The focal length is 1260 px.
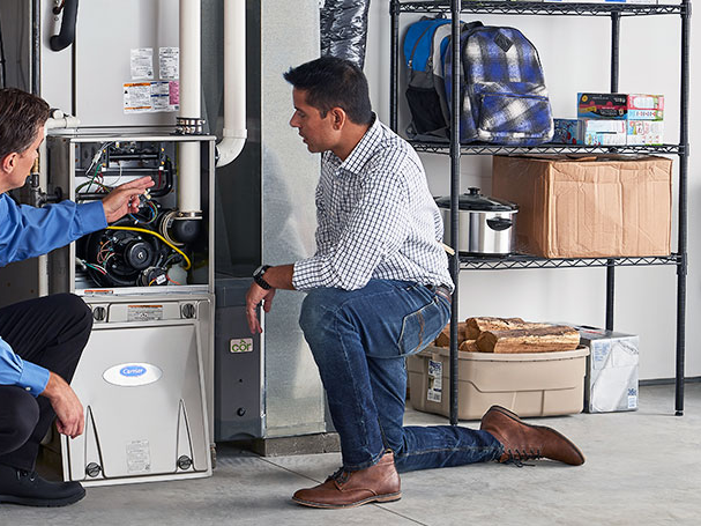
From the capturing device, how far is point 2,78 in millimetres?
4052

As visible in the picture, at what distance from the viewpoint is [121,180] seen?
381 cm

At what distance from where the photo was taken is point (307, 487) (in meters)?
3.79

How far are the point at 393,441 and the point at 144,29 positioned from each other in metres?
1.48

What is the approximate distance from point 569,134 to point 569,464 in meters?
1.44

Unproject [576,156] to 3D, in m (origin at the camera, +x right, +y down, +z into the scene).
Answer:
(0.91, -0.43, 5.10)

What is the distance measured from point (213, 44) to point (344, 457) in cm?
143

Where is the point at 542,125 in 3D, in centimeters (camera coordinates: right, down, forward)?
(73, -52, 481)

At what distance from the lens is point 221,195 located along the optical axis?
429 centimetres

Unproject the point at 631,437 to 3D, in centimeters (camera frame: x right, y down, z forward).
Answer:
(102, 63, 460)

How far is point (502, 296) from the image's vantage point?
535cm

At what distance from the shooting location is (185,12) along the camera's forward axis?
12.5ft

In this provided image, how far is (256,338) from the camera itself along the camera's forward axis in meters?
4.04

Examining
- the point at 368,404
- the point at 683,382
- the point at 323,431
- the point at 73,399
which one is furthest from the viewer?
the point at 683,382

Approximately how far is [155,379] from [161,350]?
9 centimetres

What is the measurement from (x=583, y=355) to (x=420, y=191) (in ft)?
4.93

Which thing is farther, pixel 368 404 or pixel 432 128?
pixel 432 128

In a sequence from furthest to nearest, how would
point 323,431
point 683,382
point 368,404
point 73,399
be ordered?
point 683,382
point 323,431
point 368,404
point 73,399

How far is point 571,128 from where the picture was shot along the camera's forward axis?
16.3 feet

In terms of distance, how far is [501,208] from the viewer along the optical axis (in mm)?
4764

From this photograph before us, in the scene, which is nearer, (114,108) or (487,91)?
(114,108)

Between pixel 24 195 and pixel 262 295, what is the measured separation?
81 centimetres

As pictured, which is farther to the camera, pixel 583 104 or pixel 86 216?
pixel 583 104
